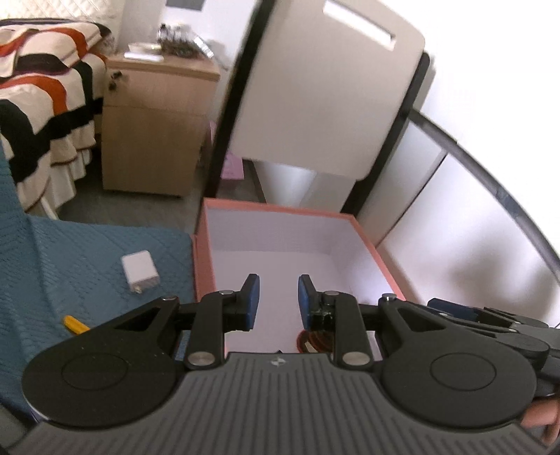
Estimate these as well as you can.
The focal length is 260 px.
Q: Can the camera see the blue quilted mat right now? Answer in JSON.
A: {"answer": true}
Q: distance from the surface at (225, 105) to the surface at (149, 13)? Report lengths in cm. Answer in JSON.
A: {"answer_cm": 101.2}
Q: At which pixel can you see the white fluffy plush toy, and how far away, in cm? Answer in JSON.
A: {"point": null, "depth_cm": null}
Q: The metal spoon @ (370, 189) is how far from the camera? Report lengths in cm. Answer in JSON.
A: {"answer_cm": null}
